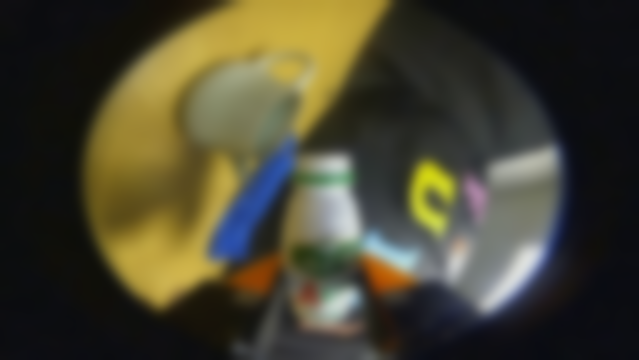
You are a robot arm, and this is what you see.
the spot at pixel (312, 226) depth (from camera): 82 millimeters
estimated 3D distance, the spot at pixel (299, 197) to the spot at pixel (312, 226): 20 millimeters
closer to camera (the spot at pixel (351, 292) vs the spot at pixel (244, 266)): the spot at pixel (351, 292)
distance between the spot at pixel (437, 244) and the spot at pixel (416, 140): 506 millimeters
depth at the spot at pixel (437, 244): 505 millimeters
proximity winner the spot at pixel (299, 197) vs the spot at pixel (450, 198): the spot at pixel (299, 197)
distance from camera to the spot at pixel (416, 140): 550 millimeters
